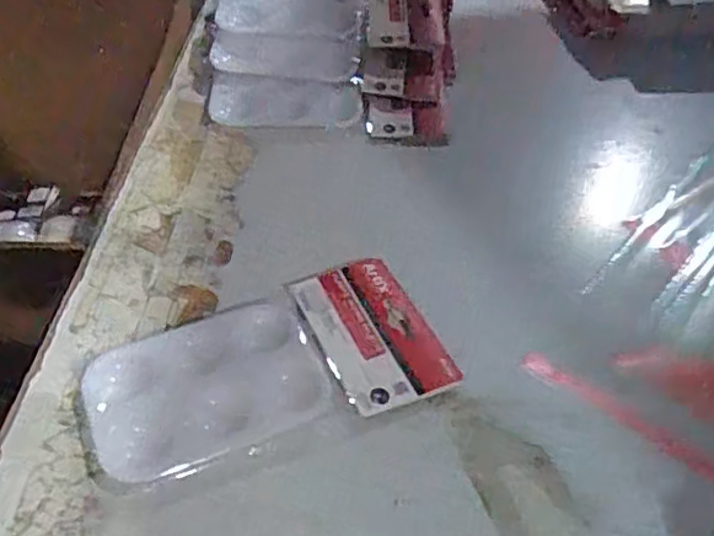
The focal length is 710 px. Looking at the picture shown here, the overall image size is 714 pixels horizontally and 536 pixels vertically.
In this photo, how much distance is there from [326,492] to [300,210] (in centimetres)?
22.1

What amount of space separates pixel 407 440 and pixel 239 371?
0.10 metres

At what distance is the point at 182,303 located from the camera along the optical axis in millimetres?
439

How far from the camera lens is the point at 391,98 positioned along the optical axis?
58.2 centimetres

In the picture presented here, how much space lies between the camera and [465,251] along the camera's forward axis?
20.37 inches

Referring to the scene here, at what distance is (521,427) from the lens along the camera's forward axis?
38.4cm

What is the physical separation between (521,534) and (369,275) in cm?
17.3

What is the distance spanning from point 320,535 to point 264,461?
1.83 inches

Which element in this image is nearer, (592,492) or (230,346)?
(592,492)

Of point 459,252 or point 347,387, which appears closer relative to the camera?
point 347,387

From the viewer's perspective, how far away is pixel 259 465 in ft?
1.18

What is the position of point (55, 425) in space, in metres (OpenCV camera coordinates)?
(-0.161, 0.085, 0.373)

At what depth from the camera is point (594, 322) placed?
1.721ft

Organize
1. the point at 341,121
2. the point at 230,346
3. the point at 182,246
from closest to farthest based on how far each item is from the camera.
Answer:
the point at 230,346 → the point at 182,246 → the point at 341,121

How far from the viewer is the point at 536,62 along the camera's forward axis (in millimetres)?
683

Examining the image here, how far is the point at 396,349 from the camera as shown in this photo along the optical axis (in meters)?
0.41

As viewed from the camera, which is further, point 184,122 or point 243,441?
point 184,122

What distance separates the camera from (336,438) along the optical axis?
37.2 centimetres

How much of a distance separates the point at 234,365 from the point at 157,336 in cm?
5.0

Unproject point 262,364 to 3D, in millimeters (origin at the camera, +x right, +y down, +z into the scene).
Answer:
(-53, 54, 392)

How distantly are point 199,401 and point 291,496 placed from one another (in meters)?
0.07

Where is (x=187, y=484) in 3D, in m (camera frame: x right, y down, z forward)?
(-0.085, 0.109, 0.353)

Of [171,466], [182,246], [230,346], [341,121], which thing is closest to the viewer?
[171,466]
